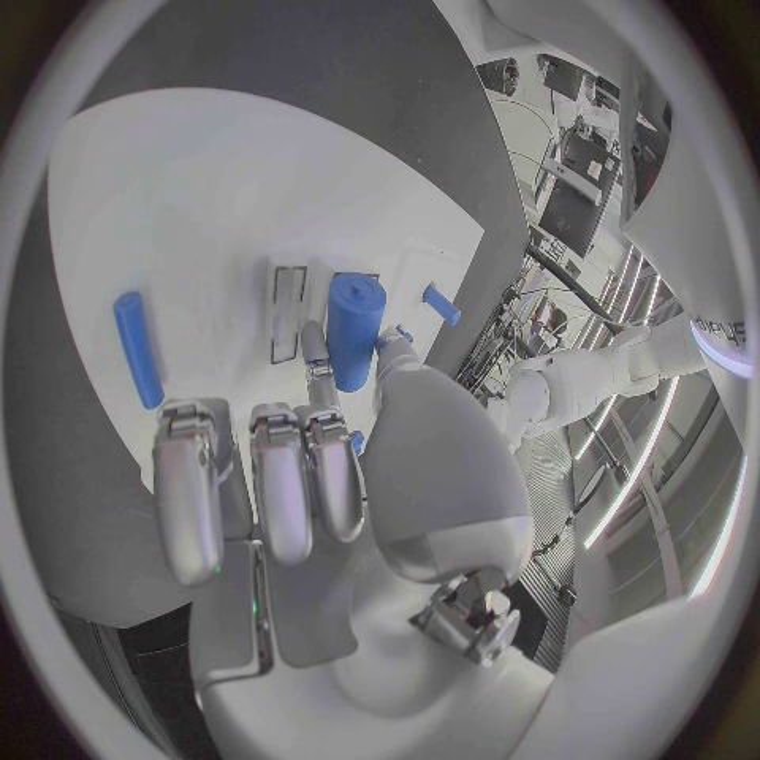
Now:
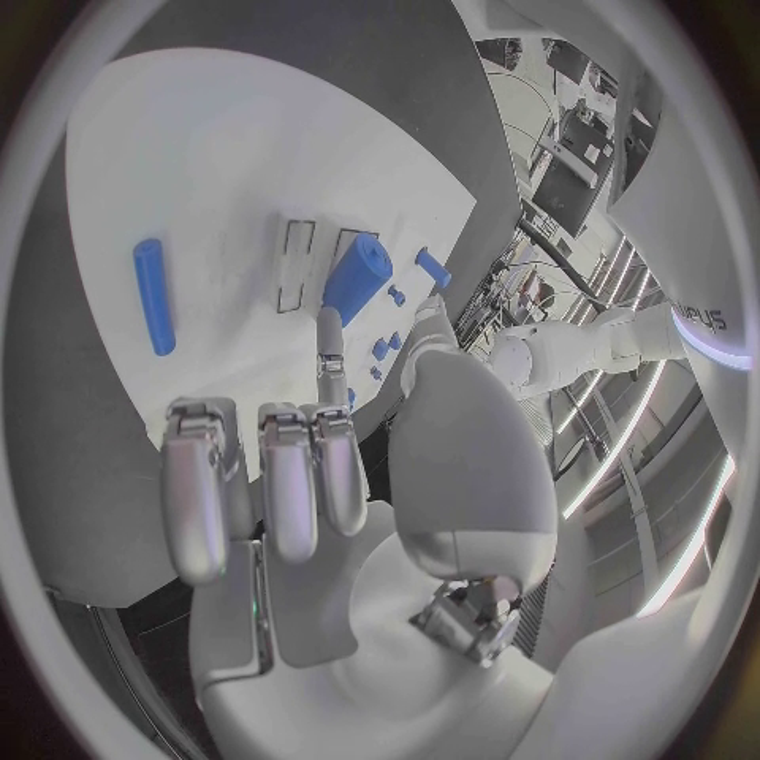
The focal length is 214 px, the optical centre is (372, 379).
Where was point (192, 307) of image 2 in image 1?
[180, 359]
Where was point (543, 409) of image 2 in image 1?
[561, 436]
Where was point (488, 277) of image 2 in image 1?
[499, 308]
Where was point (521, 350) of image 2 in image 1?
[538, 383]
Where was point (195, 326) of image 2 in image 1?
[185, 378]
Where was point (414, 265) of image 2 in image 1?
[421, 303]
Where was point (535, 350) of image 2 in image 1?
[553, 382]
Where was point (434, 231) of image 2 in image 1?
[441, 266]
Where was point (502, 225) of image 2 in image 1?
[511, 253]
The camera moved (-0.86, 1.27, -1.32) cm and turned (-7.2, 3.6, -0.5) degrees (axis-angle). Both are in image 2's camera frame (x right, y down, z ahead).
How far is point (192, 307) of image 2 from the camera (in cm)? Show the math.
Same point in image 1: (180, 359)
Lens distortion: too large to triangulate
Depth by eye ≈ 9.8 cm
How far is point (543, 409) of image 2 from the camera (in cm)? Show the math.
Same point in image 1: (561, 436)
Lens distortion: too large to triangulate
Depth by eye ≈ 254.2 cm
